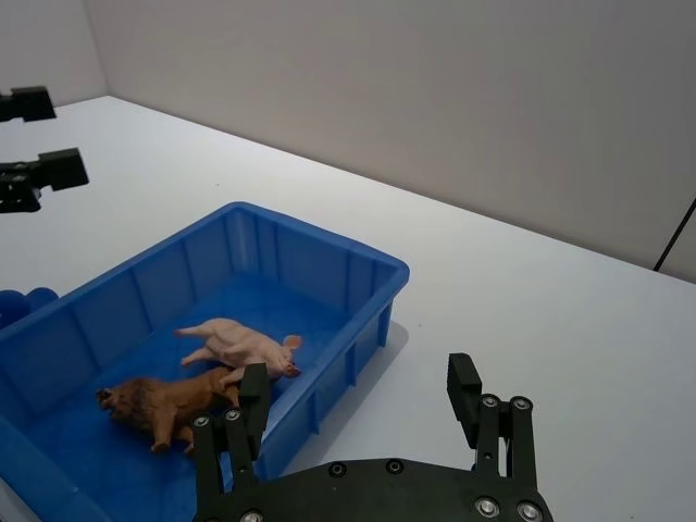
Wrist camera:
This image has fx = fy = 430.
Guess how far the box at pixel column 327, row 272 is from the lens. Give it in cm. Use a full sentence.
The distance from the camera to the box at pixel column 327, row 272 is 35.9 cm.
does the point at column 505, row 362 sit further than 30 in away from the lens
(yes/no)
no
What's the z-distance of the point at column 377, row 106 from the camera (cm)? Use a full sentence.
Looking through the camera, the point at column 377, row 106 is about 54.1 cm away.
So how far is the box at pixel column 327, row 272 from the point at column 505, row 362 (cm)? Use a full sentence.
The point at column 505, row 362 lies at a distance from the box at pixel column 327, row 272 of about 16.0 cm.
